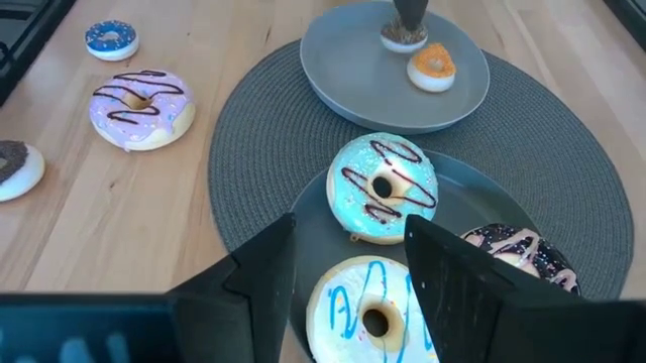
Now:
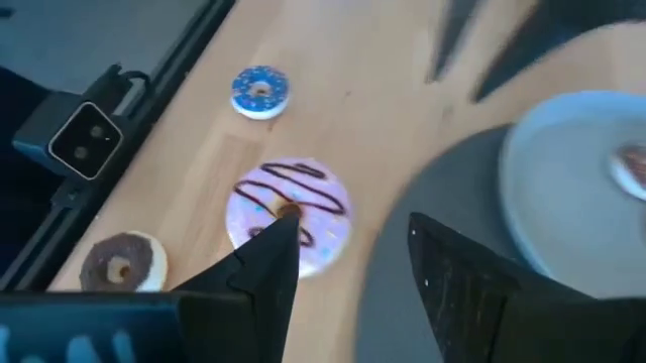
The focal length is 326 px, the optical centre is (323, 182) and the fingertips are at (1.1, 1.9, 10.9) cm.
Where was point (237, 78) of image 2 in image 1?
[89, 29]
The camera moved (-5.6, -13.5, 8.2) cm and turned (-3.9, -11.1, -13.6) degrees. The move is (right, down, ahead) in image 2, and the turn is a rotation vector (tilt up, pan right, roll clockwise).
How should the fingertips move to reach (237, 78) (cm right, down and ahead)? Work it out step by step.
In image 1: (89, 29)
Lens distortion: small
Corrected for the turn = (89, 29) rotated by (3.9, 11.1, 13.6) degrees = (207, -23)
Shift in y = -23 - 78 = -101 px
Pixels from centre = -23 - 182 = -205 px
Depth = (focal length × move down - pixels from centre × move ahead) / shift = (326 × (-13.5) - (-205) × 8.2) / (-101) = (-4401 - (-1681)) / (-101) = -2720 / (-101) = 26.9 cm
Right of the camera = (x - centre x) × depth / focal length = (237 - 323) × 26.9 / 326 = -7.1 cm
Down from the camera = (y - centre y) × depth / focal length = (78 - 182) × 26.9 / 326 = -8.6 cm
From the fingertips = (right, down, depth) - fingertips = (-7.1, -8.6, 26.9) - (1.1, 1.9, 10.9) = (-8.2, -10.5, 16.0) cm
If I closed now, would that point be between the fingertips? no
